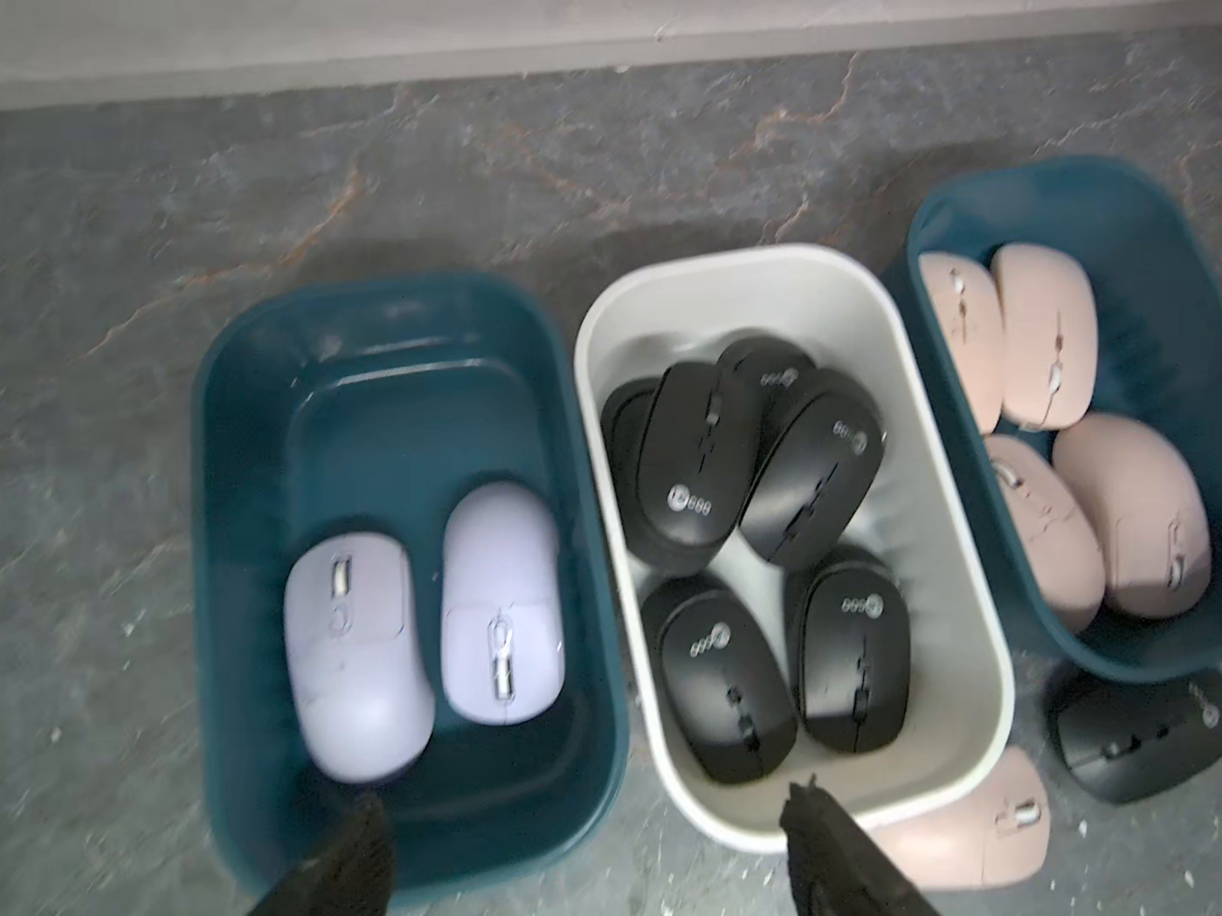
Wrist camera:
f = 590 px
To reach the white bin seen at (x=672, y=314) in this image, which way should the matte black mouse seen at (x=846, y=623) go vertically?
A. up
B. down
A

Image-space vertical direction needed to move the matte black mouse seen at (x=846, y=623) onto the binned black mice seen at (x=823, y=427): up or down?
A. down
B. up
B

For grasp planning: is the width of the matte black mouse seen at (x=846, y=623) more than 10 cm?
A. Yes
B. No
B

